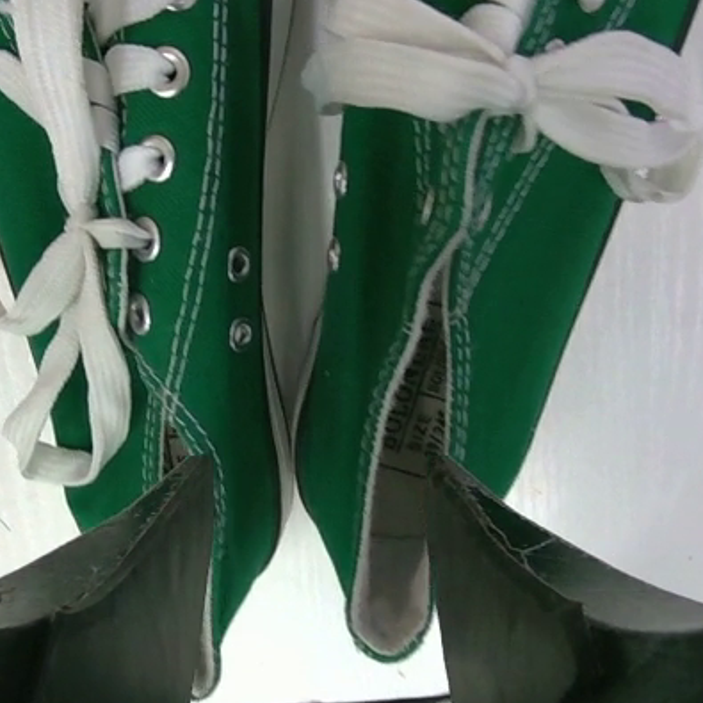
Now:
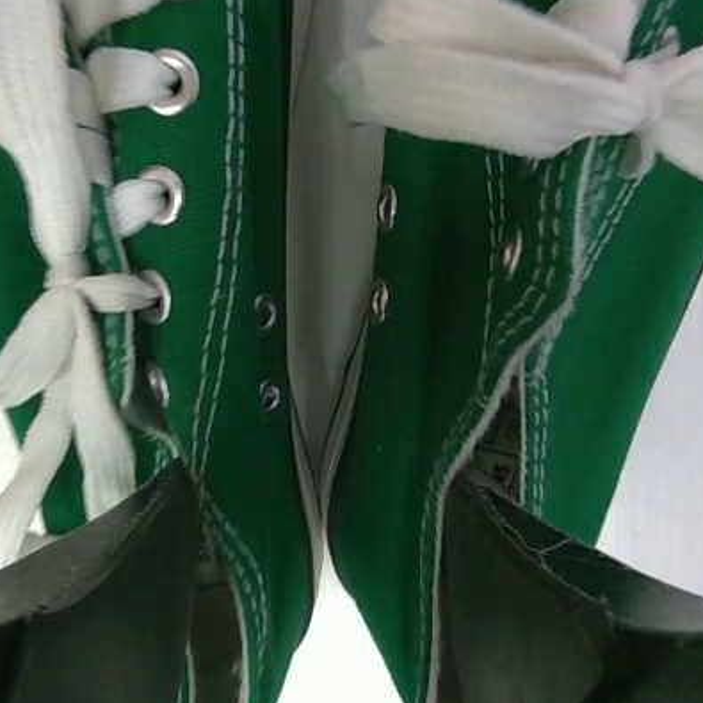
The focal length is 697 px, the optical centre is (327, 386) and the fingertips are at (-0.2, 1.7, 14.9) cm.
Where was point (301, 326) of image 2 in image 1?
[280, 288]
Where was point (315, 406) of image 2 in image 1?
[290, 357]
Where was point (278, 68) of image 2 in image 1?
[257, 67]
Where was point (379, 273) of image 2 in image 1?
[335, 232]
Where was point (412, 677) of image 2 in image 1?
[348, 566]
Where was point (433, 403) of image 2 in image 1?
[373, 340]
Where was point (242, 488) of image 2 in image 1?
[213, 400]
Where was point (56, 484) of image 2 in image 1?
[65, 395]
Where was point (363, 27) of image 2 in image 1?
[323, 27]
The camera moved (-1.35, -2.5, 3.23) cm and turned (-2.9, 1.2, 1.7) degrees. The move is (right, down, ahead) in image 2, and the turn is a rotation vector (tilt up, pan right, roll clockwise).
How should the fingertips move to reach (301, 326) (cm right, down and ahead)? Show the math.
Match in image 1: (280, 288)
Lens distortion: small
Without the rotation = (280, 288) rotated by (2.9, -1.2, -1.7) degrees = (261, 253)
Shift in y = 253 - 326 = -73 px
Pixels from centre = 253 - 386 = -133 px
Depth = (focal length * move down - pixels from centre * move ahead) / shift = (697 * (-2.5) - (-133) * 3.23) / (-73) = (-1742.5 - (-429.59)) / (-73) = -1312.91 / (-73) = 18.0 cm
Right of the camera = (x - centre x) * depth / focal length = (301 - 327) * 18.0 / 697 = -0.7 cm
Down from the camera = (y - centre y) * depth / focal length = (326 - 386) * 18.0 / 697 = -1.5 cm
Offset = (right, down, depth) - fingertips = (-0.7, -1.5, 18.0) - (-0.2, 1.7, 14.9) = (-0.5, -3.2, 3.1) cm
Between the fingers? no
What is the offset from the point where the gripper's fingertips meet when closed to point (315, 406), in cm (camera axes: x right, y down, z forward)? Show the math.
Match in image 1: (290, 357)
Lens distortion: small
Without the rotation = (290, 357) rotated by (2.9, -1.2, -1.7) degrees = (274, 323)
Shift in y = 323 - 406 = -83 px
Pixels from centre = 323 - 386 = -63 px
Depth = (focal length * move down - pixels from centre * move ahead) / shift = (697 * (-2.5) - (-63) * 3.23) / (-83) = (-1742.5 - (-203.49)) / (-83) = -1539.01 / (-83) = 18.5 cm
Right of the camera = (x - centre x) * depth / focal length = (315 - 327) * 18.5 / 697 = -0.3 cm
Down from the camera = (y - centre y) * depth / focal length = (406 - 386) * 18.5 / 697 = 0.5 cm
Offset = (right, down, depth) - fingertips = (-0.3, 0.5, 18.5) - (-0.2, 1.7, 14.9) = (-0.1, -1.2, 3.6) cm
Between the fingers? no
